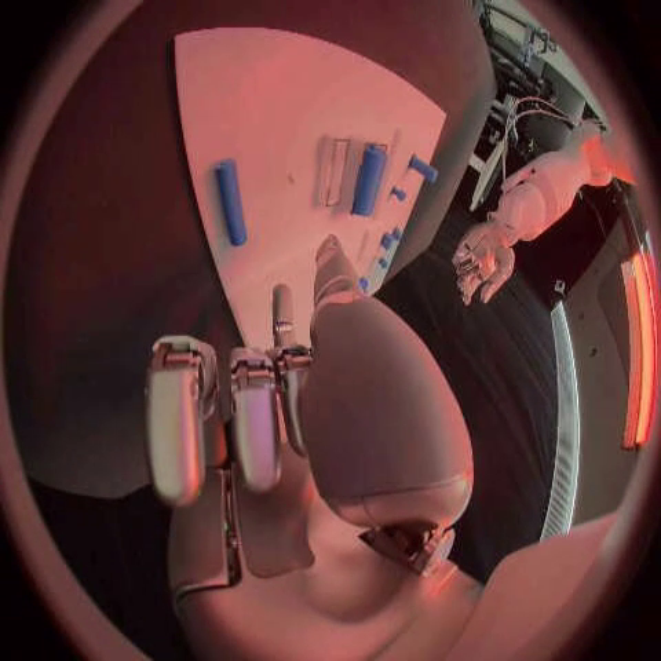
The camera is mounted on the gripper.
> The point at (366, 185): more than 0.07m from the lens or not? Yes or no?
Yes.
> Which is more close to camera, the point at (376, 238) or the point at (168, 267)? Tell me briefly.
The point at (168, 267) sits closer.
> Which one is farther, camera-wise: the point at (419, 218) or the point at (292, 174)? Tell me briefly.
The point at (419, 218) lies farther out.
> Give the depth of the point at (355, 143) relative to the camera. I need it in m. Tell me briefly.
The depth is 0.142m.
> Please tell me the depth of the point at (393, 205) as seen from the camera. I need it in m. Tell me briefly.
0.276m from the camera.
> How far do you reckon the point at (355, 143) is from the point at (419, 218), in m? Tell me briefly.
0.369m
